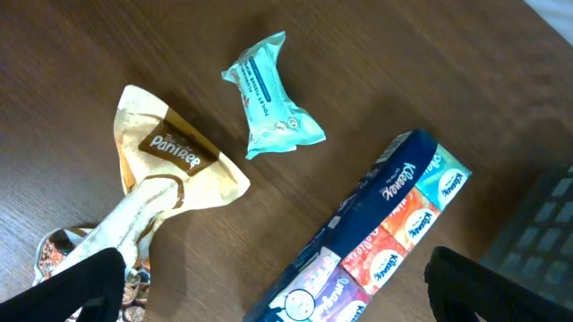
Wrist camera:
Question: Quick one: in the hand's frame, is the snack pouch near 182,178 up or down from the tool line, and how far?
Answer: Down by 6.1 centimeters.

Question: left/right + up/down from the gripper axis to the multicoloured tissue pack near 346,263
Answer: Right by 5.6 centimeters, down by 12.9 centimeters.

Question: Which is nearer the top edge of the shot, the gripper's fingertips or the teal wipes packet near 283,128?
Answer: The teal wipes packet near 283,128.

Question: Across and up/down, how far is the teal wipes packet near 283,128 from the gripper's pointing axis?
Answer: Left by 0.3 centimeters, down by 2.4 centimeters.

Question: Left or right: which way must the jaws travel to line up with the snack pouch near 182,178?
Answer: Left.

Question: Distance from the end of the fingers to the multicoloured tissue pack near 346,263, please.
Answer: 18.9 centimeters.

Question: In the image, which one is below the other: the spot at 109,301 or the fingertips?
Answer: The spot at 109,301.

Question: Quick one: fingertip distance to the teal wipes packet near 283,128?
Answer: 20.0 centimeters.

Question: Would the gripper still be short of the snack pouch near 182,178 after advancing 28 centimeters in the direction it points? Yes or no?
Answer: No.

